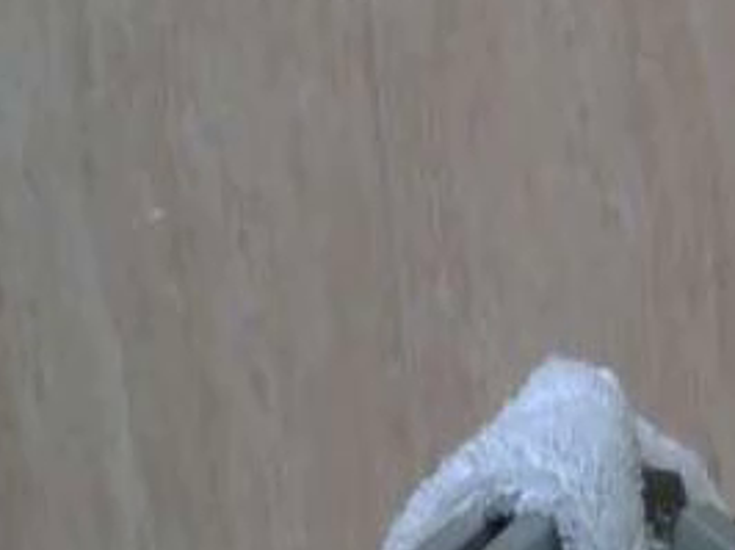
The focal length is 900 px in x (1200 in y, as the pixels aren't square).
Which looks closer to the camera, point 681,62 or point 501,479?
point 501,479

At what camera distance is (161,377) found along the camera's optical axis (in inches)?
14.17

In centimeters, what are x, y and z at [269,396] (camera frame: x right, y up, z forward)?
(-3.4, -3.4, 35.7)

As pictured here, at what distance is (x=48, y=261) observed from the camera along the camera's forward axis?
362mm

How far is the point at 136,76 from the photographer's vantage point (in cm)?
35.7

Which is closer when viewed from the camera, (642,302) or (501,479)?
(501,479)

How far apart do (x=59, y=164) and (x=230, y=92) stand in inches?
2.53

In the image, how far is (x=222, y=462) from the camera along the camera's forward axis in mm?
359

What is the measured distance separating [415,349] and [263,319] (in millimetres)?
57

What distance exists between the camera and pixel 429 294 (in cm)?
35.0

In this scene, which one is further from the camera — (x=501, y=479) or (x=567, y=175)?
(x=567, y=175)

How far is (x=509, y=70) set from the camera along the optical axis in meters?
0.345

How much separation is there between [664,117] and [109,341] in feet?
0.720

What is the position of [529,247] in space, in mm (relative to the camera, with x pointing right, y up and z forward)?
(64, 8, 346)

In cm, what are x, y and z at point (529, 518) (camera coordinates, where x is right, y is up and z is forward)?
(3.0, -3.3, 16.2)

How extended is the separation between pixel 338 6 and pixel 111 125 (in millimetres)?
89

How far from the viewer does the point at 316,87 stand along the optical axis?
1.152 ft

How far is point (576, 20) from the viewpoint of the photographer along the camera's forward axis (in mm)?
342

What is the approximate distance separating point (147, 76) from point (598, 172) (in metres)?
0.172

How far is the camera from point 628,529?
16.6 cm

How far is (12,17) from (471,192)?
6.86 inches
